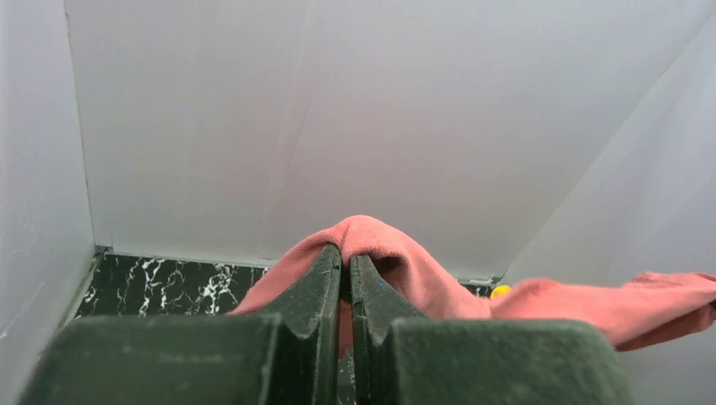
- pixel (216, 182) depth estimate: 0.826 metres.
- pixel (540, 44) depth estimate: 0.762 metres.
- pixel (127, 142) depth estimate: 0.730 metres.
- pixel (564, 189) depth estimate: 1.043 metres.
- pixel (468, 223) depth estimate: 1.057 metres.
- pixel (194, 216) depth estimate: 0.866 metres.
